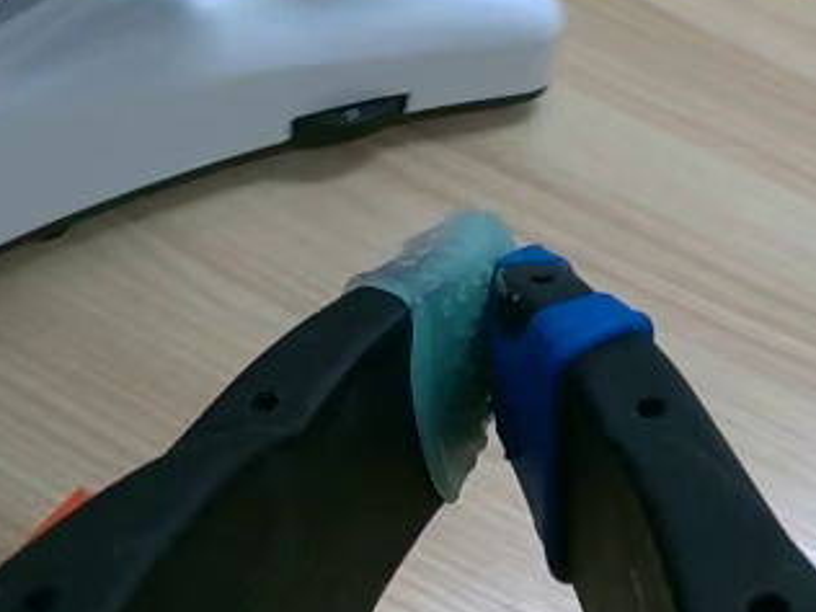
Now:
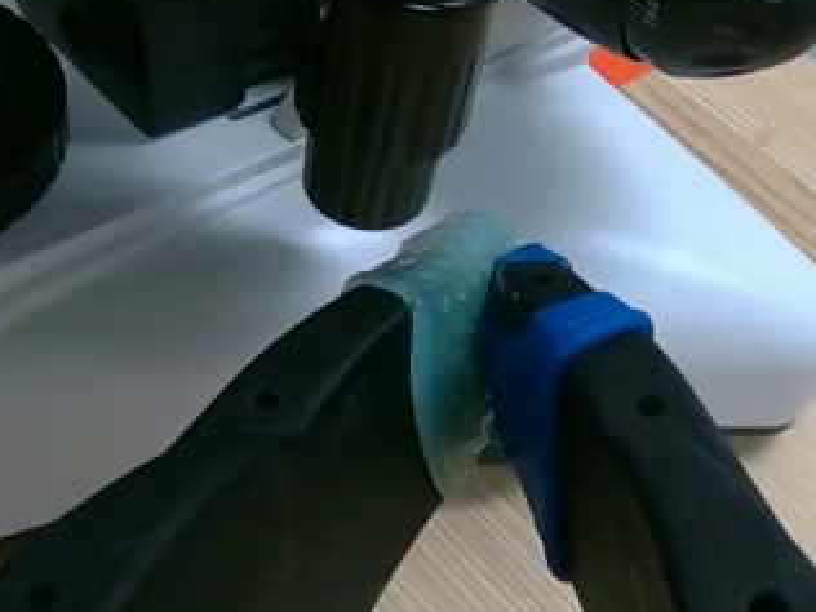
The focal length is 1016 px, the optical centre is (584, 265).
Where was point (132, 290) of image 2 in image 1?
[83, 36]
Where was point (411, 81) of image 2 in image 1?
out of view
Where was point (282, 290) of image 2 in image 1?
[177, 28]
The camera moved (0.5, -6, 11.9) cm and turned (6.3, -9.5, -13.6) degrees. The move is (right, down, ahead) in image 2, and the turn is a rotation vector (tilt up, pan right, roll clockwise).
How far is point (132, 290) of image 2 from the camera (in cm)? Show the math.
Match in image 1: (83, 36)
Lens distortion: small
Corrected for the turn = (83, 36) rotated by (-6.3, 9.5, 13.6) degrees = (334, 77)
Disparity in y = 77 - 290 = -213 px
Pixels from centre = 77 - 265 = -188 px
Depth = (focal length * move down - pixels from centre * move ahead) / disparity = (1016 * (-6) - (-188) * 11.9) / (-213) = (-6096 - (-2237.2)) / (-213) = -3858.8 / (-213) = 18.1 cm
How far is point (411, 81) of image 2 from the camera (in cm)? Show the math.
Match in image 1: out of view, so can't triangulate
Estimated depth: about 14.3 cm
